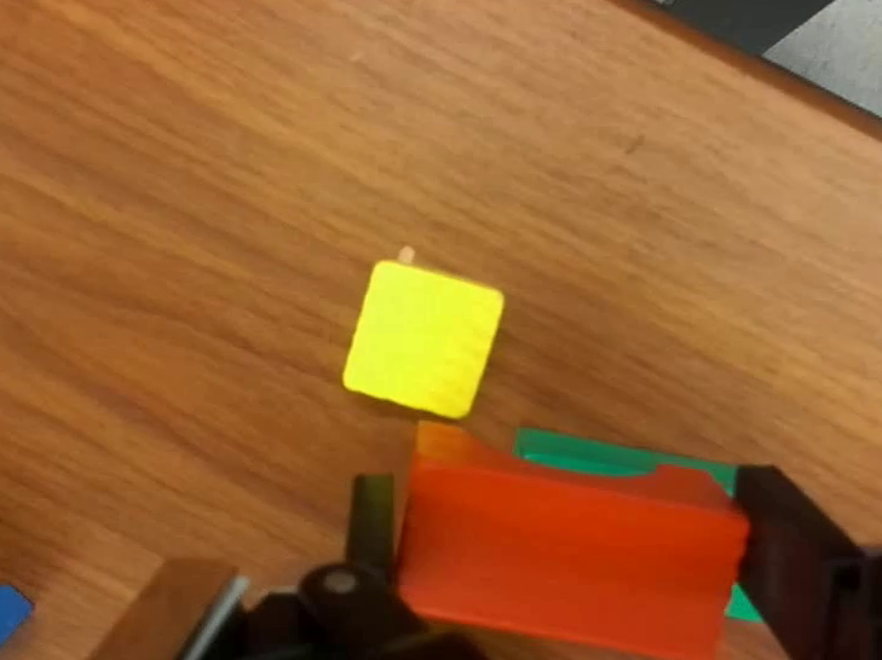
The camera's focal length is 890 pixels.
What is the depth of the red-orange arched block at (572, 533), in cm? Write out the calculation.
Real size ≈ 3.0 cm
Edges: (554, 637), (583, 474)
Apparent size = √((583 − 554)² + (637 − 474)²) = 166 px
Distance = focal length × real size ÷ apparent size = 890 × 3.0 ÷ 166 = 16.1 cm
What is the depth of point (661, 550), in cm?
15.7
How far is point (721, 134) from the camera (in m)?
0.212
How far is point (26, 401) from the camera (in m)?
0.232
